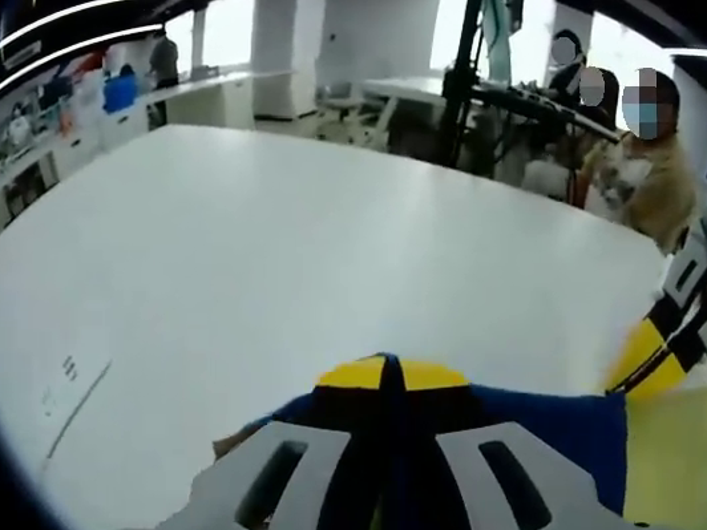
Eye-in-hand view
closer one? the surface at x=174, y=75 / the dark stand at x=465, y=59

It's the dark stand at x=465, y=59.

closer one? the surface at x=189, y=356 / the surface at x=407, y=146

It's the surface at x=189, y=356.

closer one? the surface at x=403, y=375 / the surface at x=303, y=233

It's the surface at x=403, y=375.

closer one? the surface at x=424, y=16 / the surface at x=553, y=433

It's the surface at x=553, y=433.

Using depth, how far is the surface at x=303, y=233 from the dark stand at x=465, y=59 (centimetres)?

About 49.1 cm apart.

